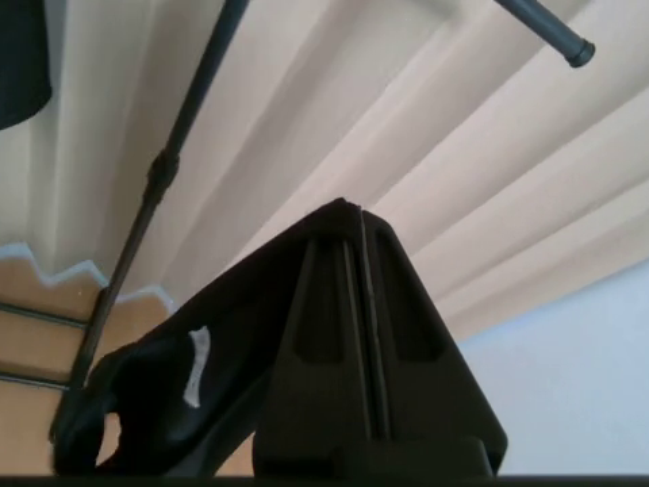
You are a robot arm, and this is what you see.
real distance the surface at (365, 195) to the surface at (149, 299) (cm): 76.8
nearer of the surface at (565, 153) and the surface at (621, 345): surface at (565, 153)
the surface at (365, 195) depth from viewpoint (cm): 87.7
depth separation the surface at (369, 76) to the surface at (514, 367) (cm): 55.1
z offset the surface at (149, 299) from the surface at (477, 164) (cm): 47.8
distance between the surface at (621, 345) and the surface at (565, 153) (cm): 50.3
